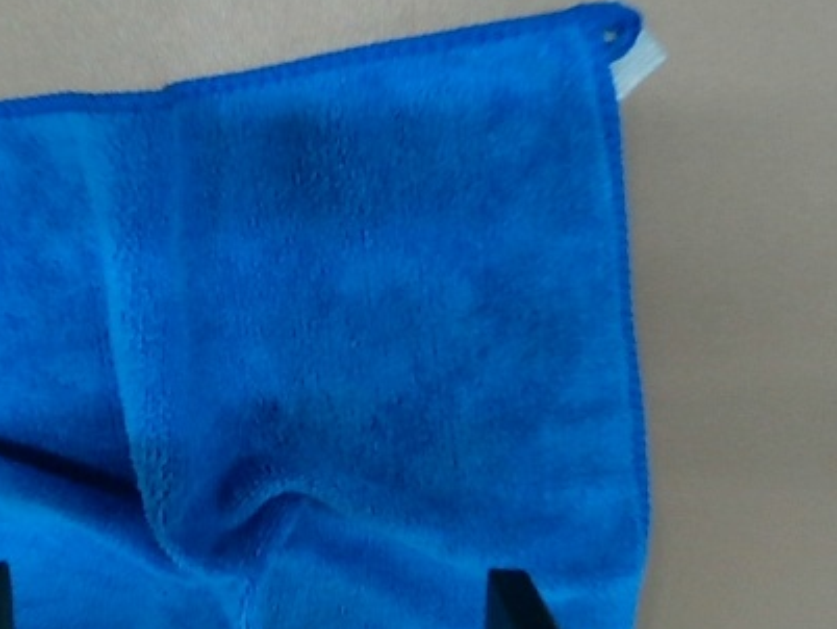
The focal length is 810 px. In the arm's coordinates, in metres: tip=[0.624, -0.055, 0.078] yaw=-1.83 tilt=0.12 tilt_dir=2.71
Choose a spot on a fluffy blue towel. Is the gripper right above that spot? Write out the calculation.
Fluffy blue towel: pixel (255, 357)
Going straight down, the gripper lands at: (276, 429)
Error right in the image ≈ -0.005 m
Error up in the image ≈ 0.023 m
Image right, in the arm's axes = (cos(yaw), sin(yaw)) = (cos(-1.83), sin(-1.83)) = (-0.256, -0.967)
Image up, in the arm's axes = (-sin(yaw), cos(yaw)) = (0.967, -0.256)
Move = error right × image right + error up × image up = -0.005 × (-0.256, -0.967) + 0.023 × (0.967, -0.256) = (0.024, -0.001) m
Goal = tip + move = (0.624, -0.055) + (0.024, -0.001) = (0.648, -0.056) m
Length of the move = √(0.024² + (-0.001)²) = 0.024 m
Lined up (within 0.02 m)? 0.024 ≥ 0.02, so no
